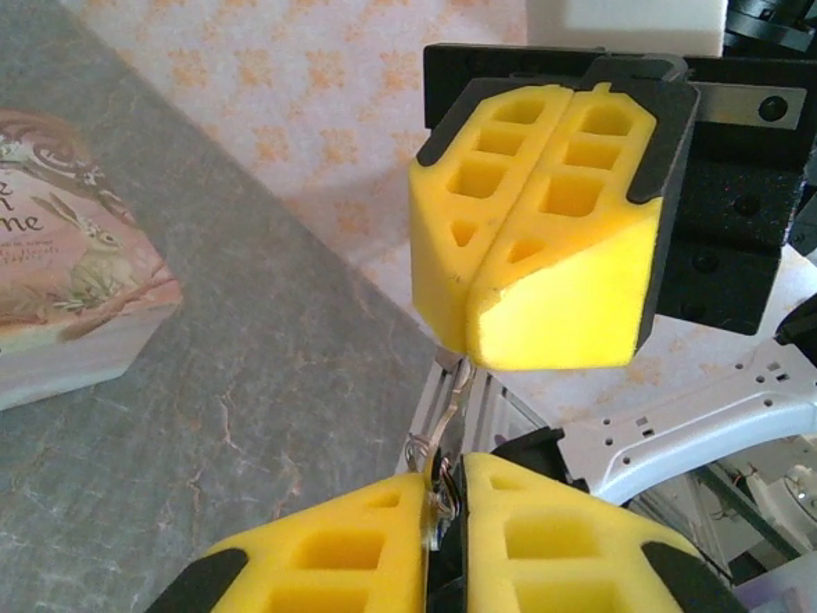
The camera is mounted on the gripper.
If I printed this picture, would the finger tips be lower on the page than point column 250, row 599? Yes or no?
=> No.
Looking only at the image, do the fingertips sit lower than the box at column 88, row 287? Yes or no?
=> Yes.
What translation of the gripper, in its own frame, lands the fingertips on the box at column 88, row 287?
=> Left: 20.6 cm, down: 6.7 cm and forward: 20.7 cm.
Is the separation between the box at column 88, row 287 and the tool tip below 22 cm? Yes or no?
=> No.
